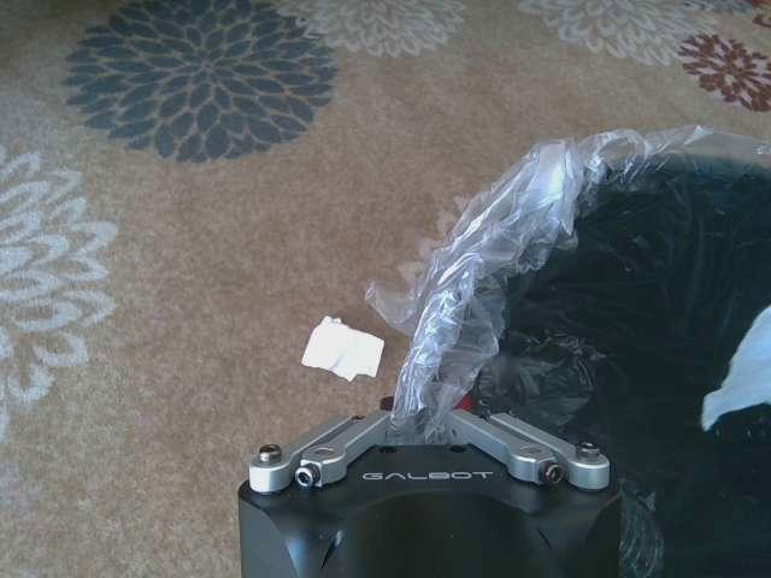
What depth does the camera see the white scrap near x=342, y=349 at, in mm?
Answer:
In this image, the depth of the white scrap near x=342, y=349 is roughly 504 mm.
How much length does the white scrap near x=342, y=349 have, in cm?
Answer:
Along its longest axis, the white scrap near x=342, y=349 measures 7.7 cm.
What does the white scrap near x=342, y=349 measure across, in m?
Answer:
For the white scrap near x=342, y=349, the width is 0.051 m.
